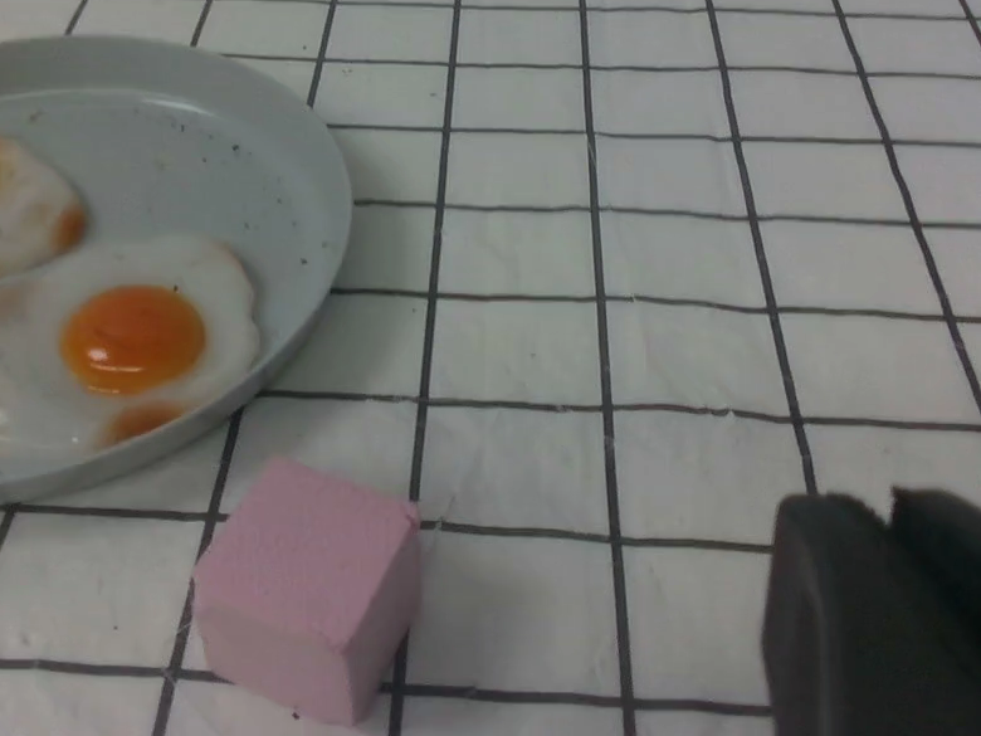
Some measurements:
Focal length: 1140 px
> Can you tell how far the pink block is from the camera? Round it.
9 inches.
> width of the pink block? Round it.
2 inches.
